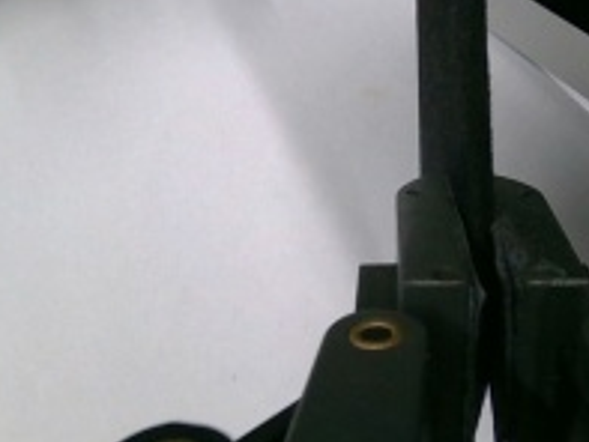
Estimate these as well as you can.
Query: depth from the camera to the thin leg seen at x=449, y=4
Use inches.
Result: 3.4 inches
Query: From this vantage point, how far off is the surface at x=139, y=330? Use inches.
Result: 8.3 inches
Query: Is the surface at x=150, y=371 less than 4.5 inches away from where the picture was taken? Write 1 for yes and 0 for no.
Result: 0
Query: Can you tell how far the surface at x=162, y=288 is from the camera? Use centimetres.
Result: 21.5 centimetres
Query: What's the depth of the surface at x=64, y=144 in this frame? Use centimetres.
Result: 26.1 centimetres
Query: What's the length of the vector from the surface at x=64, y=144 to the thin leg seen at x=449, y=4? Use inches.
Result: 8.1 inches
